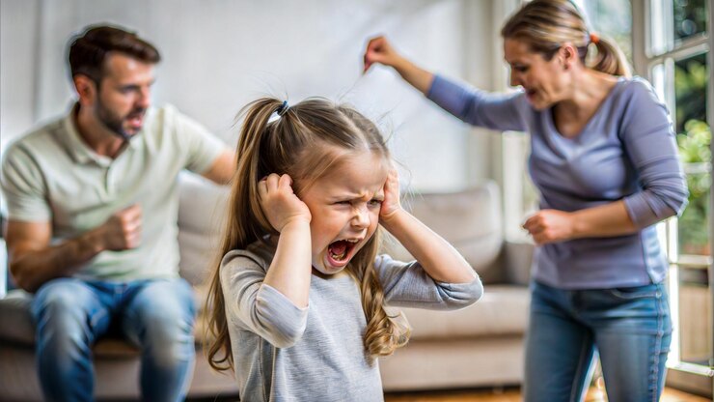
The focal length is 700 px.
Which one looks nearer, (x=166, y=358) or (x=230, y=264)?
(x=230, y=264)

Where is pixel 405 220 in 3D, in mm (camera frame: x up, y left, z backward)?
(-30, -73, -1052)

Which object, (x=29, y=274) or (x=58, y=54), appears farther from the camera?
(x=58, y=54)

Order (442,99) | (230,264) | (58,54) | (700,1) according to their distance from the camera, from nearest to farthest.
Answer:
(230,264) → (442,99) → (700,1) → (58,54)

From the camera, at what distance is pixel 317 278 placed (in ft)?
3.47

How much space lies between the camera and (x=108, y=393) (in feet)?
7.69

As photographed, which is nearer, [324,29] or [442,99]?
[442,99]

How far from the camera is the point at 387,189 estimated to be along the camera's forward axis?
3.46 ft

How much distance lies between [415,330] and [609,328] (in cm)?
125

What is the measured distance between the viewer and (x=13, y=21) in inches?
130

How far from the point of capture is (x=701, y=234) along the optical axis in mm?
2545

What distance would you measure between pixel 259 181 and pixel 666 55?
80.3 inches

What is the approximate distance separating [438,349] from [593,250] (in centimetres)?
131

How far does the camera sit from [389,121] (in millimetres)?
1115

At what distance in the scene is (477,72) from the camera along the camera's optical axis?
3.85 m

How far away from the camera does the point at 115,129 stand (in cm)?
198

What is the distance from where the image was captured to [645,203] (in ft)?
4.33

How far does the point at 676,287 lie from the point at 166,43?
254cm

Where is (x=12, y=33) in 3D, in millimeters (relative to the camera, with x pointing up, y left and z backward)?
(787, 1621, -3299)

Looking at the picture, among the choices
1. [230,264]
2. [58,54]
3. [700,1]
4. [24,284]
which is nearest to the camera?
[230,264]

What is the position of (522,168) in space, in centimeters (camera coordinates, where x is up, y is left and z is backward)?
(18, -90, -383)

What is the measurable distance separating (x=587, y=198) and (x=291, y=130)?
700 millimetres

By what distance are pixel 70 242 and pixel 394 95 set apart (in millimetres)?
2203
